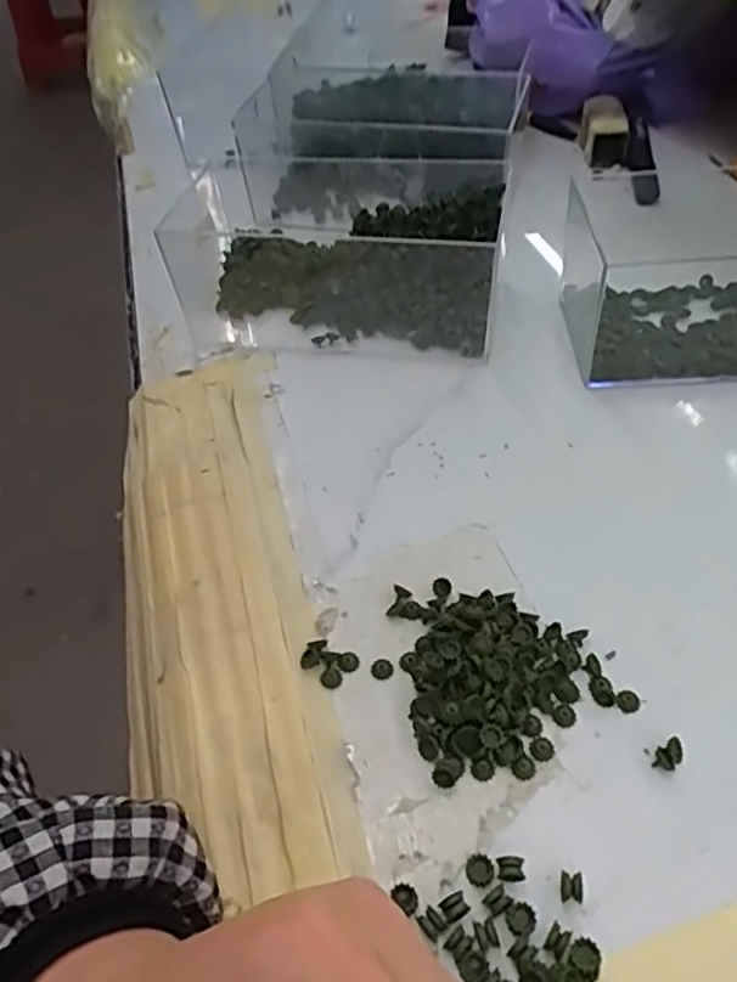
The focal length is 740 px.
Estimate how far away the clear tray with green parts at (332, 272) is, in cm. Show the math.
Edges: (155, 239), (503, 243)
Physical span ≈ 20.4 cm
Span in the image = √((503 − 155)² + (243 − 239)²) = 348 px
Distance = focal length × physical span / span in the image = 740 × 20.4 / 348 = 43.4 cm
